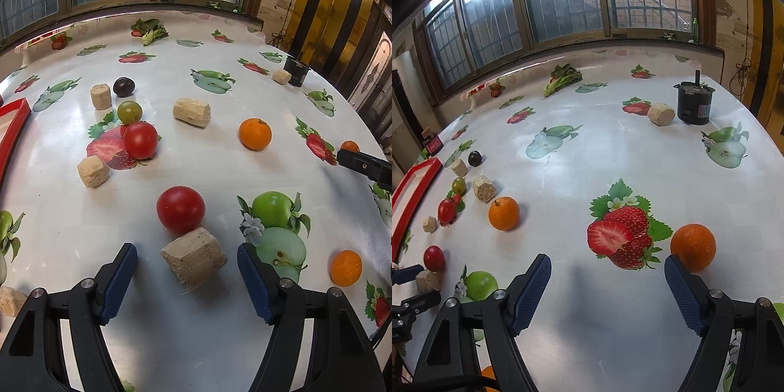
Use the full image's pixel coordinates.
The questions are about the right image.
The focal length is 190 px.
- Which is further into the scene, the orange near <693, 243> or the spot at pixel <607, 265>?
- That's the spot at pixel <607, 265>.
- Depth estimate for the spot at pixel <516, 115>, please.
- Roughly 40.4 cm from the viewpoint.
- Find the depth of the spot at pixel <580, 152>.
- I'd estimate 24.6 cm.
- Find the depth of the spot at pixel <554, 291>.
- About 13.6 cm.
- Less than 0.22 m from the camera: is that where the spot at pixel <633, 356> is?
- Yep
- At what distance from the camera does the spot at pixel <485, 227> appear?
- Roughly 19.5 cm.
